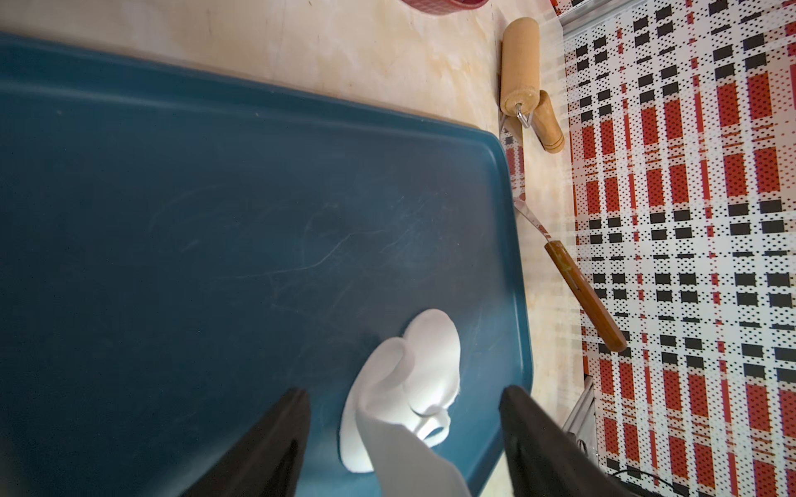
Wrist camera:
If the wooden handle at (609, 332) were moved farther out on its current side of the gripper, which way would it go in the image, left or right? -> right
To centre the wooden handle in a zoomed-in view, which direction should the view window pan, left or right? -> right
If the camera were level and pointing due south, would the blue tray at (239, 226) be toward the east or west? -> east
